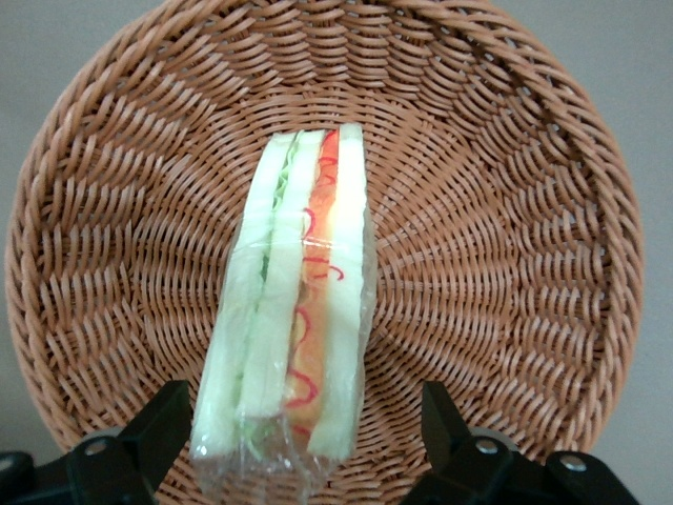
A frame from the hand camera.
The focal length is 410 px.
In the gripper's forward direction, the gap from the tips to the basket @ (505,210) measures 6.9 cm.
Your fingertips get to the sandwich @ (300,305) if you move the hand 0.1 cm to the left, 4.1 cm up and 2.3 cm back.
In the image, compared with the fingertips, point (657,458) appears lower.
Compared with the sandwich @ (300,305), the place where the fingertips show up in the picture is lower.
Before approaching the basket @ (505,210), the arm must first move 10.3 cm to the right and 6.7 cm up.
